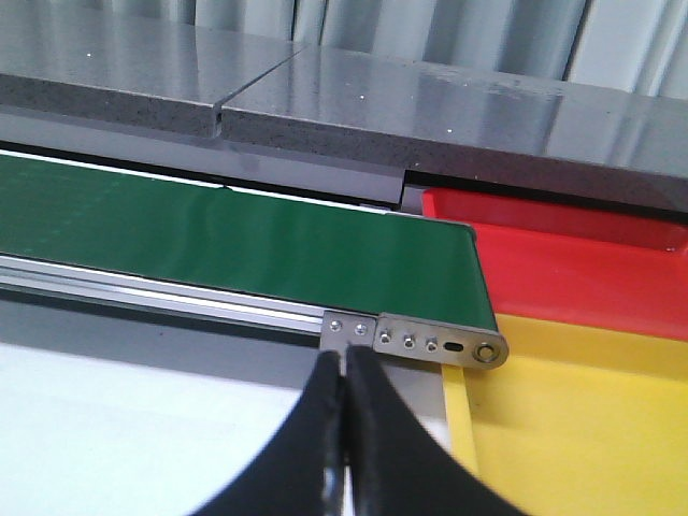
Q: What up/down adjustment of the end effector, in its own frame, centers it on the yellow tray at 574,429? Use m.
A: Move 0.165 m down.
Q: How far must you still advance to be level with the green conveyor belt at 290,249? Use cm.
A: 25.8 cm forward.
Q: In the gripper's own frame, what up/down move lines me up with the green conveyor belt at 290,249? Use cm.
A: Move 6.6 cm down.
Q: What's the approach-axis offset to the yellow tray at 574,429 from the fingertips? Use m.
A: Close to 0.188 m.
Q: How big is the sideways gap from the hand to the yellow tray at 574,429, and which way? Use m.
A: 0.149 m right, approximately.
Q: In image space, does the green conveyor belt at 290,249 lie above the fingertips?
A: Yes.
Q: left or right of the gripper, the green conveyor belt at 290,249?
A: Left.
